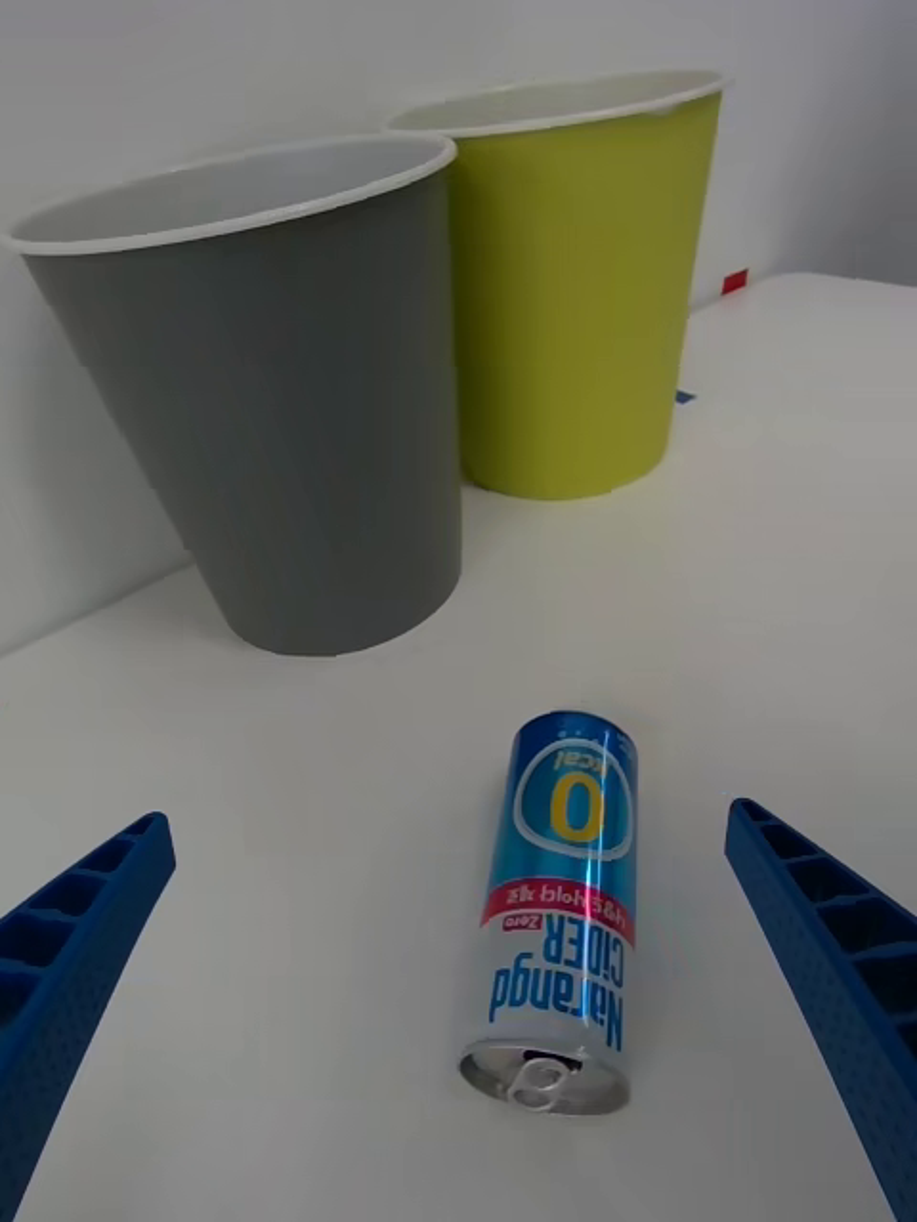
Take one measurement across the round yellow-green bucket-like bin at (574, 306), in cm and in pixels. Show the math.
True span ~ 28.2 cm
Edge pixels: (557, 82), (598, 493)
Apparent span = sqrt((598 - 557)**2 + (493 - 82)**2) = 413 px
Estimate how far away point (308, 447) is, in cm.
34.3
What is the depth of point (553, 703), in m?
0.38
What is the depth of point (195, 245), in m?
0.27
